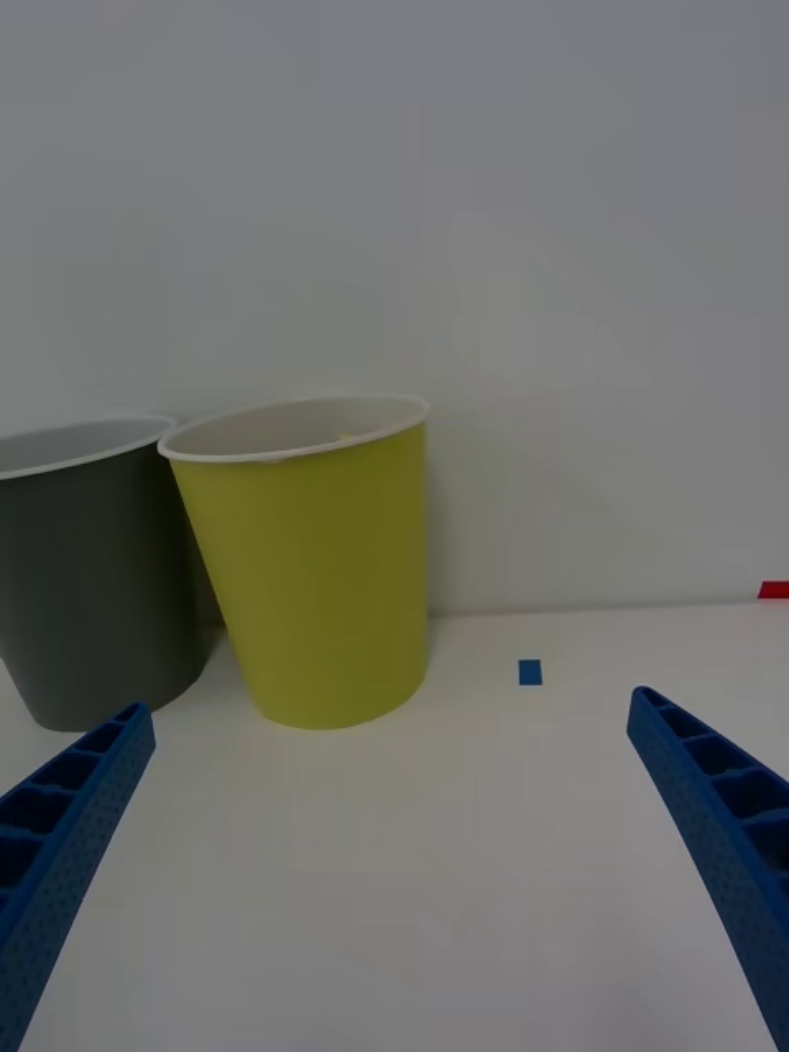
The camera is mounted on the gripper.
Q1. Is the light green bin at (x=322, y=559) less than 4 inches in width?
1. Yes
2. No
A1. 2

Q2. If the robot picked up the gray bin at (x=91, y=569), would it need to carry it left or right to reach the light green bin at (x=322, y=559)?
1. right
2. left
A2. 1

